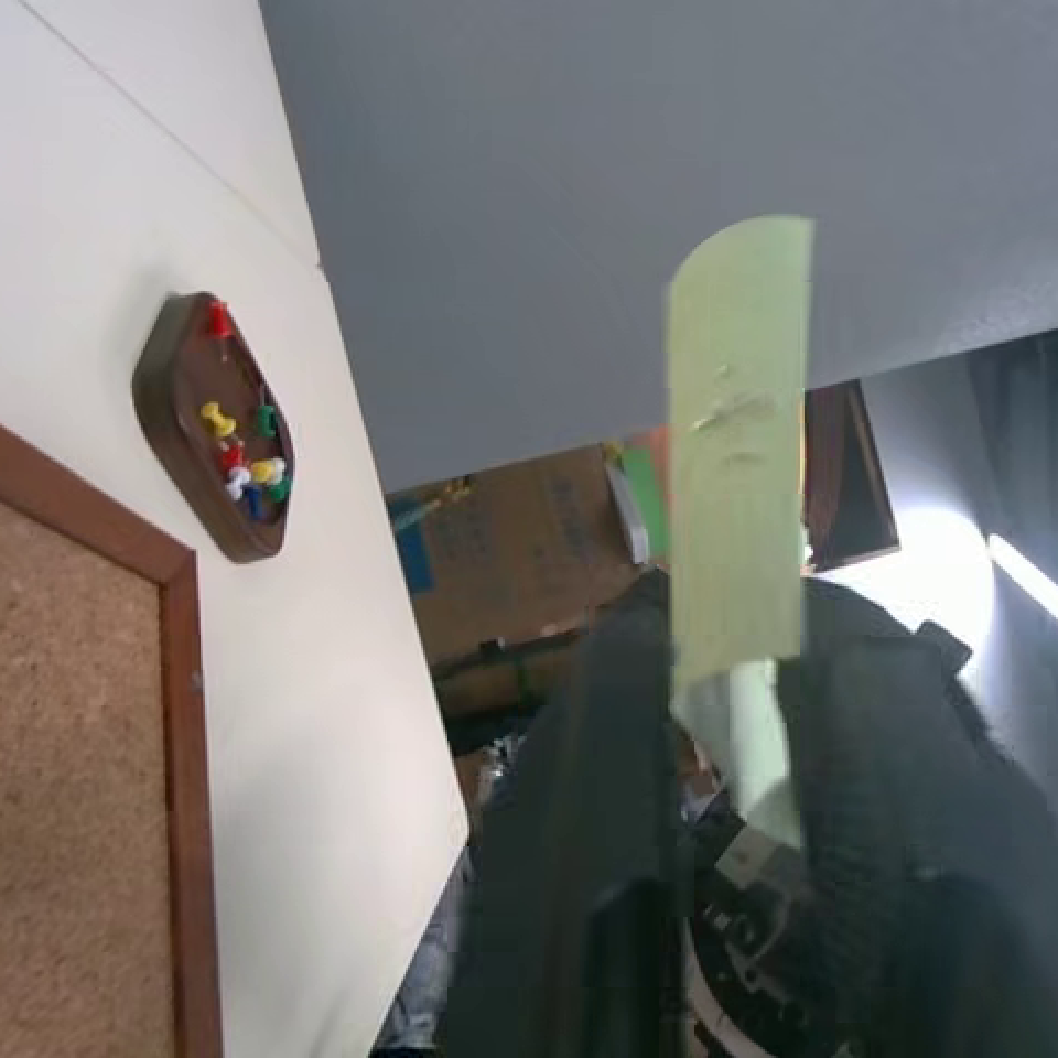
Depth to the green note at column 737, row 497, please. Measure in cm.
Approximately 7.8 centimeters.
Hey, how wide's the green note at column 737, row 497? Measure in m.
About 0.013 meters, judging by the image.
